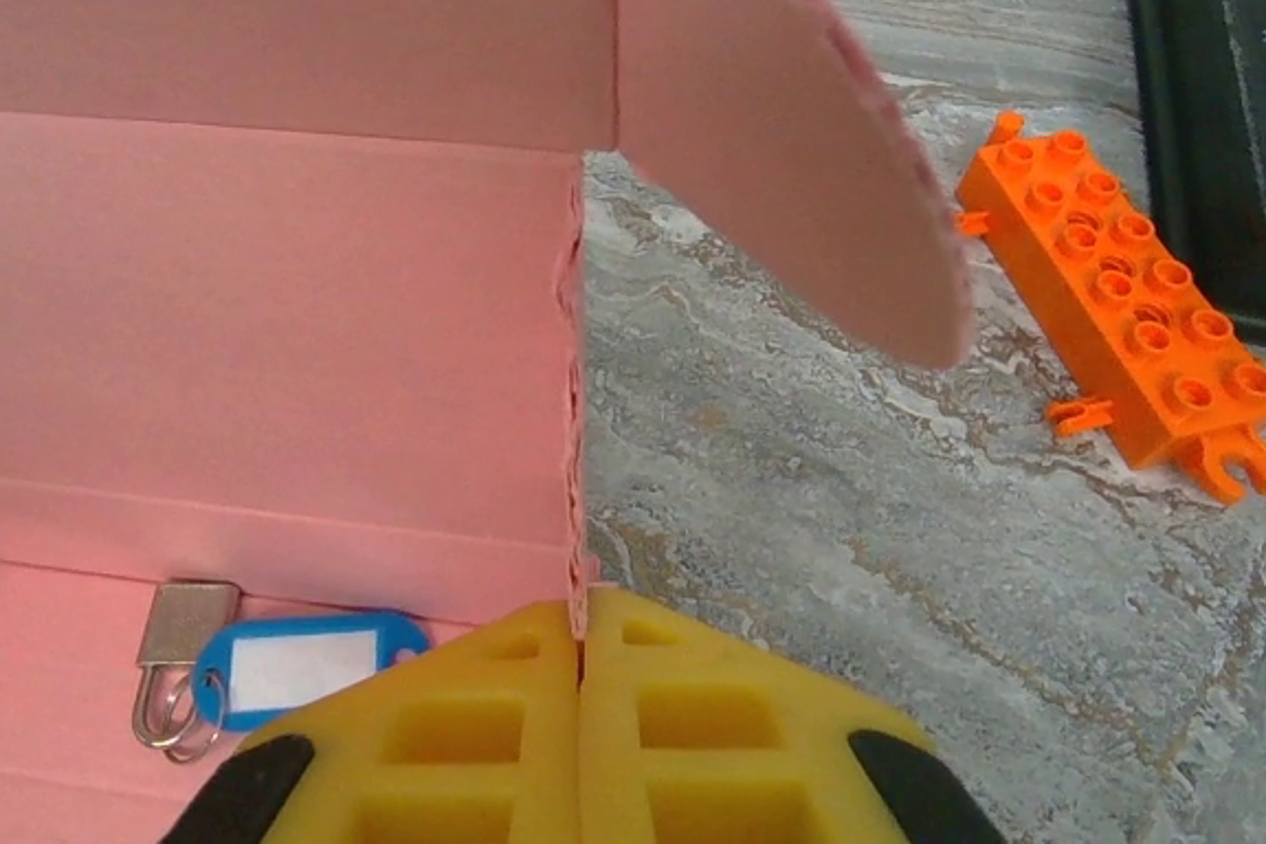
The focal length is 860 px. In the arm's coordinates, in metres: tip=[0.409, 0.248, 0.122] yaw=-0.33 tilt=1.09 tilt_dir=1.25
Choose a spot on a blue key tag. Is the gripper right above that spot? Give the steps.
Blue key tag: at (306, 669)
Spot straight below the gripper: (592, 791)
Error right in the image ≈ -0.055 m
Error up in the image ≈ 0.019 m
Image right, in the arm's axes = (cos(yaw), sin(yaw)) = (cos(-0.33), sin(-0.33)) = (0.946, -0.324)
Image up, in the arm's axes = (-sin(yaw), cos(yaw)) = (0.324, 0.946)
Move = error right · image right + error up · image up = -0.055 · (0.946, -0.324) + 0.019 · (0.324, 0.946) = (-0.046, 0.036) m
Target = tip + move = (0.409, 0.248) + (-0.046, 0.036) = (0.363, 0.284) m
Distance to move = √((-0.046)² + 0.036²) = 0.058 m
Lined up (within 0.02 m)? 0.058 ≥ 0.02, so no
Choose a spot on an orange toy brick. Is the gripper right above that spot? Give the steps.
Orange toy brick: at (1117, 308)
Spot straight below the gripper: (592, 791)
Error right in the image ≈ 0.136 m
Error up in the image ≈ 0.103 m
Image right, in the arm's axes = (cos(yaw), sin(yaw)) = (cos(-0.33), sin(-0.33)) = (0.946, -0.324)
Image up, in the arm's axes = (-sin(yaw), cos(yaw)) = (0.324, 0.946)
Move = error right · image right + error up · image up = 0.136 · (0.946, -0.324) + 0.103 · (0.324, 0.946) = (0.162, 0.053) m
Target = tip + move = (0.409, 0.248) + (0.162, 0.053) = (0.571, 0.301) m
Distance to move = √(0.162² + 0.053²) = 0.170 m
Lined up (within 0.02 m)? 0.170 ≥ 0.02, so no
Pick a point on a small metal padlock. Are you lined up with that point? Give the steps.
Small metal padlock: at (176, 636)
Spot straight below the gripper: (592, 791)
Error right in the image ≈ -0.084 m
Error up in the image ≈ 0.027 m
Image right, in the arm's axes = (cos(yaw), sin(yaw)) = (cos(-0.33), sin(-0.33)) = (0.946, -0.324)
Image up, in the arm's axes = (-sin(yaw), cos(yaw)) = (0.324, 0.946)
Move = error right · image right + error up · image up = -0.084 · (0.946, -0.324) + 0.027 · (0.324, 0.946) = (-0.071, 0.053) m
Target = tip + move = (0.409, 0.248) + (-0.071, 0.053) = (0.338, 0.301) m
Distance to move = √((-0.071)² + 0.053²) = 0.089 m
Lined up (within 0.02 m)? 0.089 ≥ 0.02, so no
